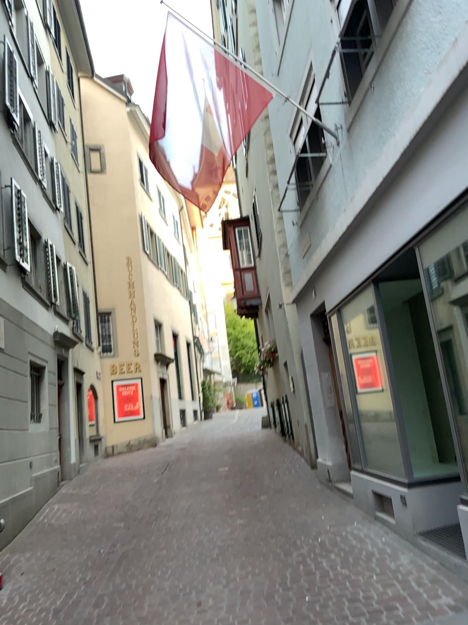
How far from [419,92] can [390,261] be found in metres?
1.35

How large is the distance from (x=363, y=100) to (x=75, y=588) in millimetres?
5043

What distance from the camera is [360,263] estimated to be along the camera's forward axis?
4.96 metres

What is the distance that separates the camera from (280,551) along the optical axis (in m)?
4.72

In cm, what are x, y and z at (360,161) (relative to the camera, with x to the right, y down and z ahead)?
(112, -133, 465)

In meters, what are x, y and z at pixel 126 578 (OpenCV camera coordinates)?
(-0.96, 2.39, 4.66)

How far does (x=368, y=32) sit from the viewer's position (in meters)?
4.20

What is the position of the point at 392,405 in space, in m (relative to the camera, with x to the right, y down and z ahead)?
(1.40, 0.84, 4.65)

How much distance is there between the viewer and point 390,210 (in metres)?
4.21

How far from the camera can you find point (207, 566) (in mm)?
4652

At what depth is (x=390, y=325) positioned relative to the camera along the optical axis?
471cm

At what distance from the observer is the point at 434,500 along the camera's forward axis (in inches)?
175

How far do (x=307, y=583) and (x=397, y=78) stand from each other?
3.82 m

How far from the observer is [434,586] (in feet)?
11.7

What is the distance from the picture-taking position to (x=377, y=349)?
493 centimetres
